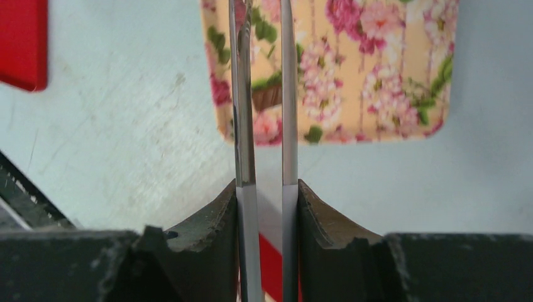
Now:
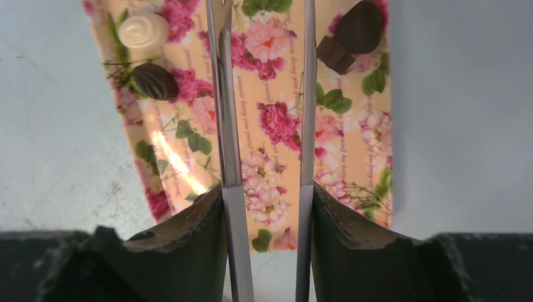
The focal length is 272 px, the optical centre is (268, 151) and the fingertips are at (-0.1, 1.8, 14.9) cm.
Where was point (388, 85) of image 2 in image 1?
out of view
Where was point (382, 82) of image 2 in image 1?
out of view
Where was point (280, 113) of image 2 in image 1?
[347, 1]
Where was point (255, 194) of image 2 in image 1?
[312, 86]
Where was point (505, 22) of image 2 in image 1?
out of view
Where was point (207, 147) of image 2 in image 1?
[272, 35]
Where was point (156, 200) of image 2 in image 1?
[218, 87]
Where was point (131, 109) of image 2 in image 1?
out of view
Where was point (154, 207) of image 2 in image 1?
[216, 93]
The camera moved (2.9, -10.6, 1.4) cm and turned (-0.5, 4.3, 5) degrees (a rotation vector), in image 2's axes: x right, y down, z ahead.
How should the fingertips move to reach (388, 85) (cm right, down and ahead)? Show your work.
In image 1: out of view, so can't triangulate
Estimated depth ≈ 19.6 cm
Right of the camera = (x − centre x) × depth / focal length = (388 − 268) × 19.6 / 272 = 8.6 cm
Down from the camera = (y − centre y) × depth / focal length = (85 − 151) × 19.6 / 272 = -4.8 cm
Offset = (right, down, depth) − fingertips = (8.6, -4.8, 19.6) − (-0.1, 1.8, 14.9) = (8.7, -6.6, 4.7) cm
Between the fingers? no
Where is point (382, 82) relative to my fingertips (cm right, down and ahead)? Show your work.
In image 1: out of view, so can't triangulate
Estimated depth ≈ 20.0 cm
Right of the camera = (x − centre x) × depth / focal length = (382 − 268) × 20.0 / 272 = 8.4 cm
Down from the camera = (y − centre y) × depth / focal length = (82 − 151) × 20.0 / 272 = -5.1 cm
Offset = (right, down, depth) − fingertips = (8.4, -5.1, 20.0) − (-0.1, 1.8, 14.9) = (8.5, -6.9, 5.1) cm
Between the fingers? no
